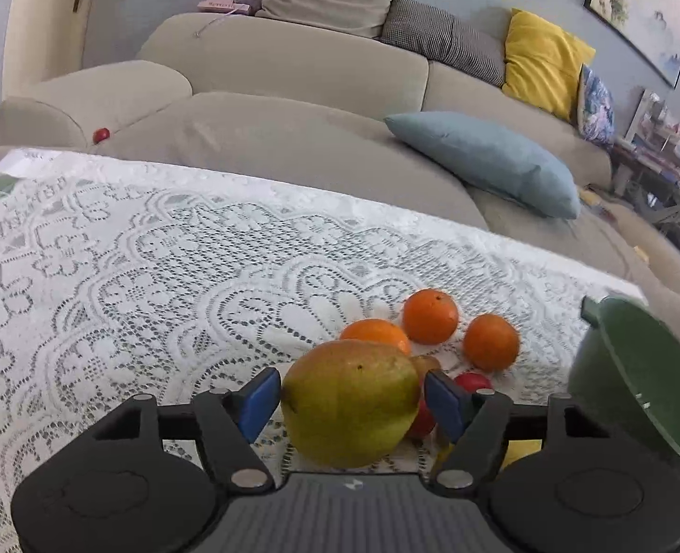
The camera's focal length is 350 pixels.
### Figure out the depth difference between the point at (333, 204) and the closer point at (380, 321)
Answer in a sentence.
It's 216 mm deeper.

### Depth of the point at (396, 193) from the viewer? Tell me briefly.
521 mm, roughly.

### What's the length of the vector from the point at (333, 204) to the point at (396, 193)? Tell me briefly.
Estimated: 141 mm.

### From where this photo was taken, how far away is the point at (273, 436)? Answer in a sentence.
That's 173 mm.

### Is the point at (499, 118) less than 860 mm away from where the picture was taken? (yes/no)
No.

### I'm trying to figure out if the point at (294, 19) or the point at (286, 164) is closer to the camera. Which? Answer in a sentence.
That would be the point at (286, 164).

